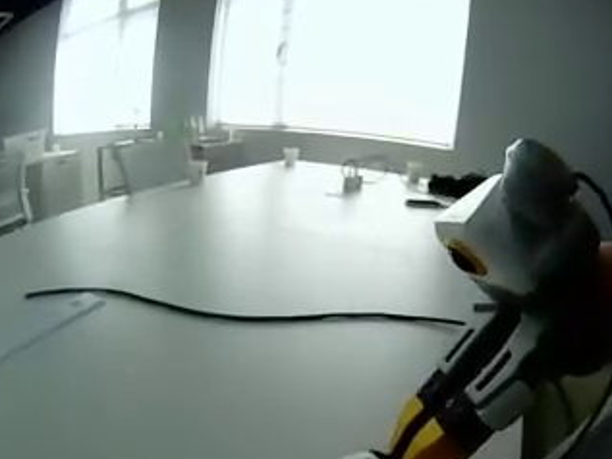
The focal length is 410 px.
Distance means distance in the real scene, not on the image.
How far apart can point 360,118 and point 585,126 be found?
148.1 centimetres

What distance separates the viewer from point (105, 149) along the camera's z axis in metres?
3.384

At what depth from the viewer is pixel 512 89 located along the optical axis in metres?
2.132

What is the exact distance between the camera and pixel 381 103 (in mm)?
2658

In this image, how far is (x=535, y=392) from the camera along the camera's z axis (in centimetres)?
17.4

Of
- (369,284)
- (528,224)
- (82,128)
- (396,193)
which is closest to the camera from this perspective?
(528,224)

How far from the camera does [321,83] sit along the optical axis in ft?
9.299

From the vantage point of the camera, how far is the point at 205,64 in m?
3.253

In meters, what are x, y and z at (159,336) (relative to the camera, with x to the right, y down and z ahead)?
(-0.186, 0.126, 0.474)

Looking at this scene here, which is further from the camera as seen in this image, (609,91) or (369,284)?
(609,91)

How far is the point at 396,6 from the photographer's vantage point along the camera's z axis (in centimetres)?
244.1

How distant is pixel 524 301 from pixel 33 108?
5.622 metres

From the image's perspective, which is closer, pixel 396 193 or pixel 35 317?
pixel 35 317

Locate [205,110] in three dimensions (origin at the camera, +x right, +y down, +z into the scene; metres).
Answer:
(-0.864, -1.030, 3.333)

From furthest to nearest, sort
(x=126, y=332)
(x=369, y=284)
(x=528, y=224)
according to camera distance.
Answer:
(x=369, y=284)
(x=126, y=332)
(x=528, y=224)

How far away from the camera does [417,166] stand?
6.623 ft

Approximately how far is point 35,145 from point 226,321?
3.656m

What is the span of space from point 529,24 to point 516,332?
251.9 centimetres

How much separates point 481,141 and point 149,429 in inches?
95.53

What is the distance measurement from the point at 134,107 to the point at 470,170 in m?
3.152

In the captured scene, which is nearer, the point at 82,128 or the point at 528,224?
the point at 528,224

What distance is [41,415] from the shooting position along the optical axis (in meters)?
0.317

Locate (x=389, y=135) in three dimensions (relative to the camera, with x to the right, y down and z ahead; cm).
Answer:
(54.0, -64.4, 267.8)
